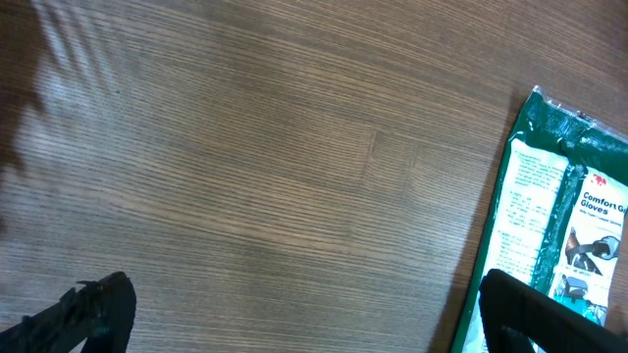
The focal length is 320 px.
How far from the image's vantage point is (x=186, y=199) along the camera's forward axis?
0.680 ft

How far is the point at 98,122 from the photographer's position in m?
0.19

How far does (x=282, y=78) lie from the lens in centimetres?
22.1

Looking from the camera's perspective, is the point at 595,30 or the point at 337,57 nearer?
the point at 337,57

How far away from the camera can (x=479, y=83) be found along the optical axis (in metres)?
0.26

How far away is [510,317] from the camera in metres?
0.08

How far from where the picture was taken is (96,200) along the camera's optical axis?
0.20 meters

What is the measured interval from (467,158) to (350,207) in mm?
107

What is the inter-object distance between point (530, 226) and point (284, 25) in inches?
9.79

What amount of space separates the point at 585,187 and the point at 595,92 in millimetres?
94

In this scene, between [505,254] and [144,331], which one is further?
[505,254]

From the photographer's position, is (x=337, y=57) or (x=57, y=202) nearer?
(x=57, y=202)

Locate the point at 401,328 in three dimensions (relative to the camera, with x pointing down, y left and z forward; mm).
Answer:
(119, -68, 247)

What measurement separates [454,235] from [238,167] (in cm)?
17.8

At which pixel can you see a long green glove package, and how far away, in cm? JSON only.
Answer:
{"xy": [570, 205], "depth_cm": 26.5}

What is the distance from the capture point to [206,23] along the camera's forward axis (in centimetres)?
20.8

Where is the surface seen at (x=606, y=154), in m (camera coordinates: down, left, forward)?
(-0.020, -0.259, 0.278)

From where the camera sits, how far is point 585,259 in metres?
0.27
